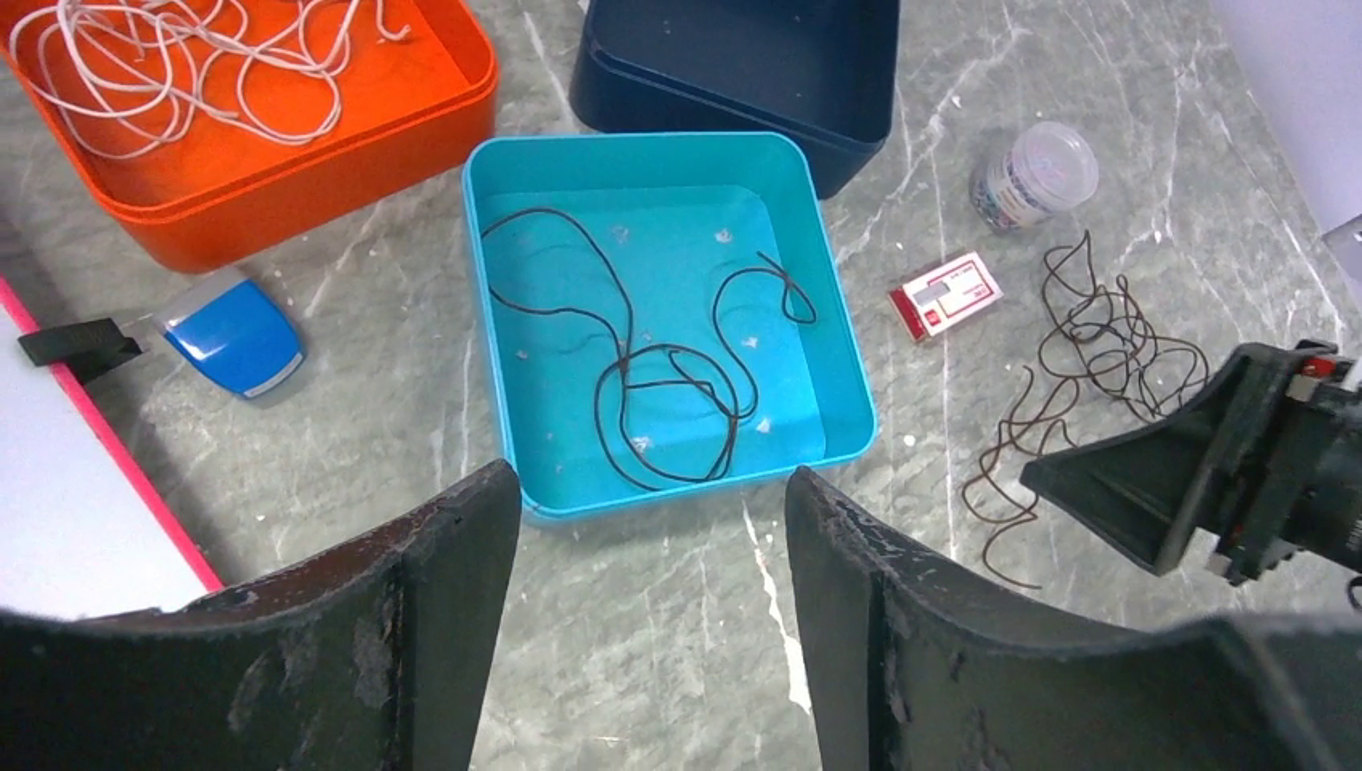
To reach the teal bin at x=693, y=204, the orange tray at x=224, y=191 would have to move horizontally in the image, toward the right.
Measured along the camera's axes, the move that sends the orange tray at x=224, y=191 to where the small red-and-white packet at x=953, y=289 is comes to 0.367 m to the right, 0.020 m down and 0.152 m forward.
